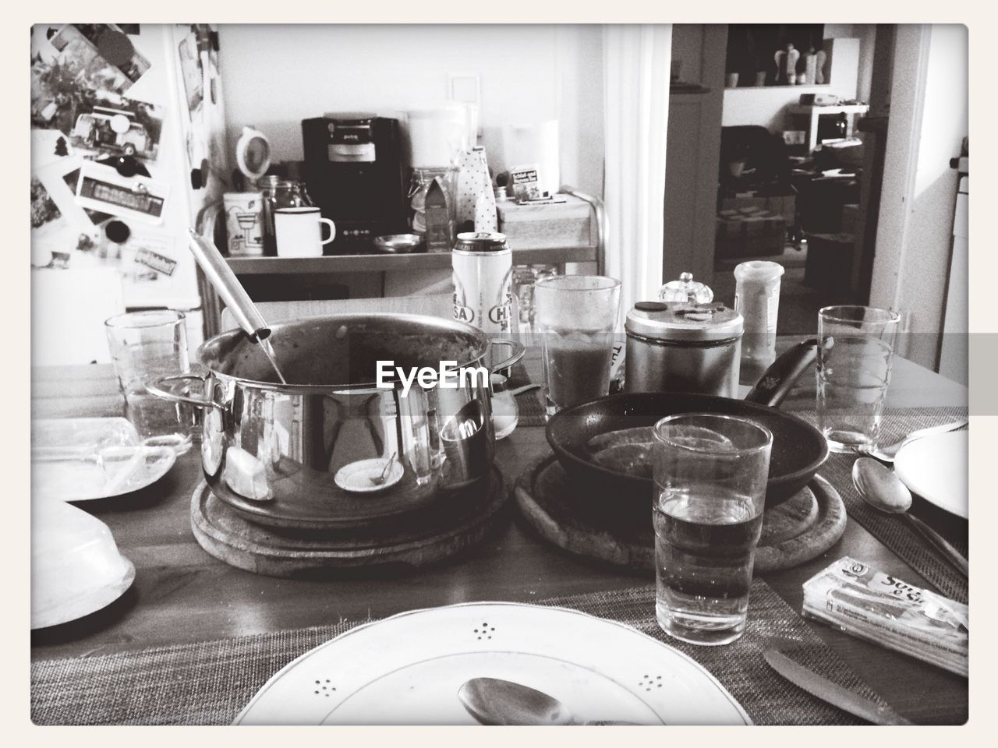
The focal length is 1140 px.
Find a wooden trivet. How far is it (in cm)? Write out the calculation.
Pixel: (637, 538)
Endpoints: (520, 511), (840, 534)
Span in pixels = sqrt((840 - 520)**2 + (534 - 511)**2) = 321 px
Real span ~ 22.8 cm
Distance from the camera = focal length * real span / span in pixels = 1140 * 22.8 / 321 = 81.0 cm
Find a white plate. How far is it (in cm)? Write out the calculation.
Pixel: (491, 647)
Endpoints: (252, 699), (706, 672)
Span in pixels = sqrt((706 - 252)**2 + (699 - 672)**2) = 455 px
Real span ~ 27.8 cm
Distance from the camera = focal length * real span / span in pixels = 1140 * 27.8 / 455 = 69.7 cm
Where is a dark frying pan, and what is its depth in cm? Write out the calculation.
Pixel: (656, 406)
Endpoints: (552, 446), (817, 430)
Span in pixels = sqrt((817 - 552)**2 + (446 - 430)**2) = 265 px
Real span ~ 20.8 cm
Distance from the camera = focal length * real span / span in pixels = 1140 * 20.8 / 265 = 89.5 cm
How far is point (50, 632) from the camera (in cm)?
72.4
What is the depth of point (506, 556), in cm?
79.7
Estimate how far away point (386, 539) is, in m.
0.795
